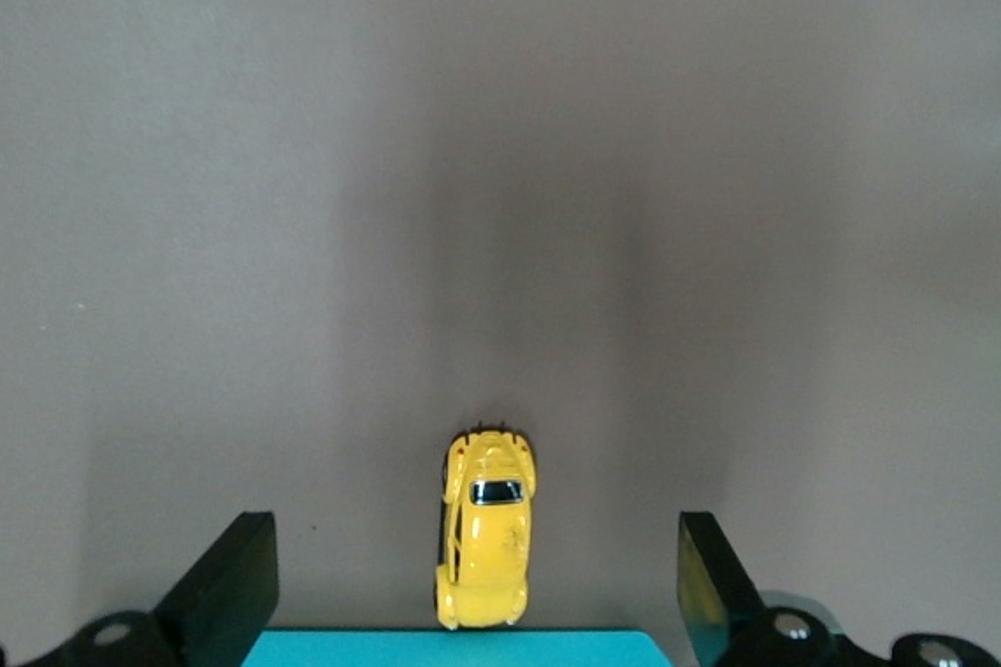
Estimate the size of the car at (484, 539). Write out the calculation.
Actual span ≈ 10.5 cm
Opposite edges: (479, 627), (492, 428)
Span in pixels = sqrt((492 - 479)^2 + (627 - 428)^2) = 199 px
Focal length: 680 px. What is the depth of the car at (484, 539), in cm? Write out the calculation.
Distance from the camera = focal length * actual span / span in pixels = 680 * 10.5 / 199 = 35.9 cm
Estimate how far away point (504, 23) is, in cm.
31.5
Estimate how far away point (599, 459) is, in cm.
36.8
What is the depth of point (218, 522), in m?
0.326
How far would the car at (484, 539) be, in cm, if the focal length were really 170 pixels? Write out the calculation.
Distance from the camera = focal length * actual span / span in pixels = 170 * 10.5 / 199 = 9.0 cm
